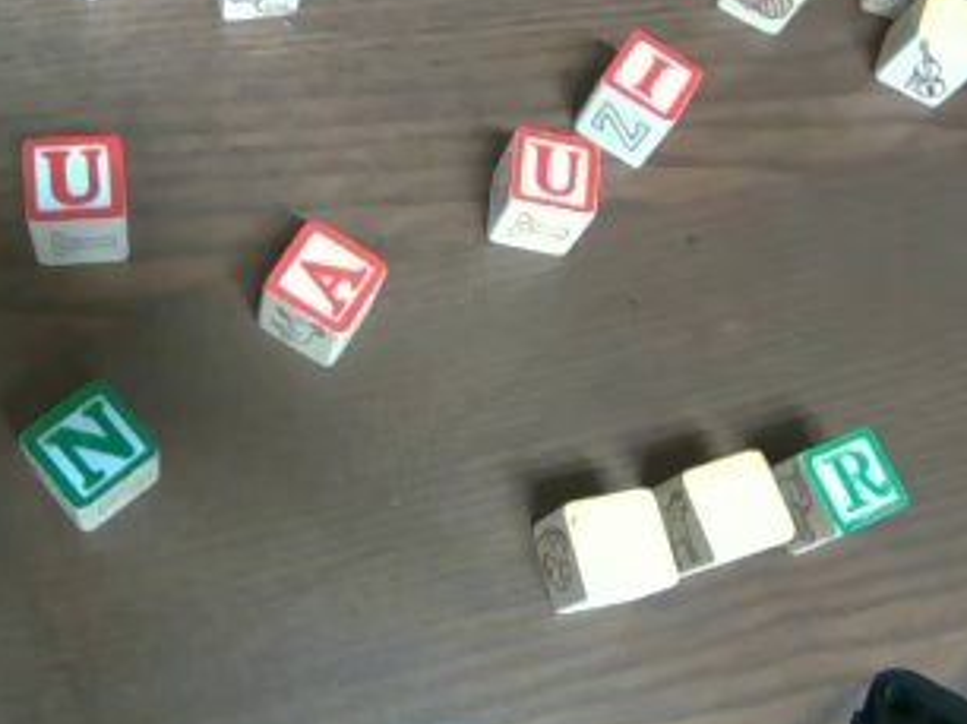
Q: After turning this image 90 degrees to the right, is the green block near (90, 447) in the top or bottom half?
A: top
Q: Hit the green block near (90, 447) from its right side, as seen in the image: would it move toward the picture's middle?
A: no
